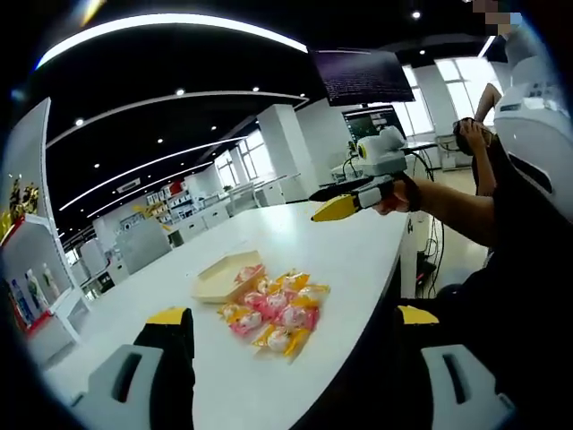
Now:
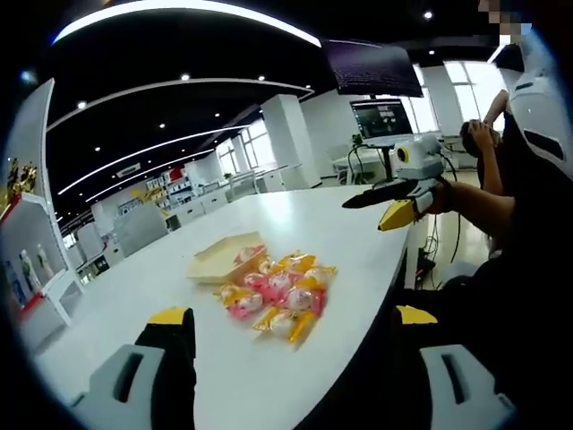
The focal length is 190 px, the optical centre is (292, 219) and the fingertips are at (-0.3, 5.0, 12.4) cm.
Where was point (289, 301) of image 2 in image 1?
[285, 319]
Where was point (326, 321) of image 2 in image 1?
[318, 335]
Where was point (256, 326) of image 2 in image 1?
[255, 342]
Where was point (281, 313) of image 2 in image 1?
[277, 329]
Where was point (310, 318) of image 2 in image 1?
[303, 334]
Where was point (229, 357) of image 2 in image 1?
[232, 370]
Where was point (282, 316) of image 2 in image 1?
[278, 333]
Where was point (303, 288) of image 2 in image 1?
[298, 306]
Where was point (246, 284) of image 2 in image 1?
[246, 303]
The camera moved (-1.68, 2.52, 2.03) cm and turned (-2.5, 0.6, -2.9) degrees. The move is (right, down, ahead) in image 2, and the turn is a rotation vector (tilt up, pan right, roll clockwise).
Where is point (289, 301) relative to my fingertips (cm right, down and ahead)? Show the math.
Match in image 1: (285, 319)
Lens distortion: too large to triangulate
Depth by eye ≈ 23.7 cm
Right of the camera ≈ -0.4 cm
Down from the camera ≈ 10.9 cm
From the fingertips = (right, down, depth) - fingertips = (-0.4, 10.9, 23.7) - (-0.3, 5.0, 12.4) = (-0.1, 5.9, 11.3) cm
Would closing now pinch that exact spot? no
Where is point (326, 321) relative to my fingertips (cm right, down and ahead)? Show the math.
Match in image 1: (318, 335)
Lens distortion: noticeable, but triangulation still works here
Corrected for the turn = (318, 335) rotated by (2.5, -0.6, 2.9) degrees = (310, 325)
Shift in x = 310 - 326 = -16 px
Pixels from centre = 310 - 292 = 18 px
Depth = (focal length × move right - pixels from centre × move ahead) / shift = (190 × (-1.68) - 18 × 2.03) / (-16) = (-319.2 - 36.54) / (-16) = -355.74 / (-16) = 22.2 cm
Right of the camera ≈ 4.4 cm
Down from the camera ≈ 13.4 cm
From the fingertips = (right, down, depth) - fingertips = (4.4, 13.4, 22.2) - (-0.3, 5.0, 12.4) = (4.7, 8.4, 9.8) cm
Would closing now pinch that exact spot? no
